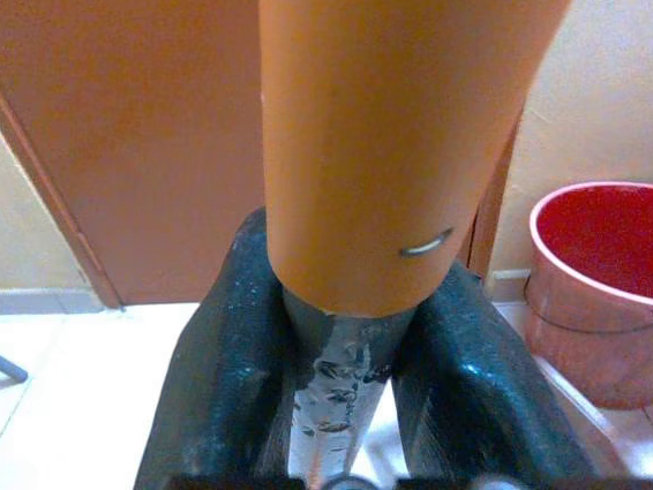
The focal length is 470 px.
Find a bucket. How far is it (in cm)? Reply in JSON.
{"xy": [594, 283], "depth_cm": 62.4}
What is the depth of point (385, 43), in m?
0.04
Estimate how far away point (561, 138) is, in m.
0.74
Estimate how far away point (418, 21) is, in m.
0.04
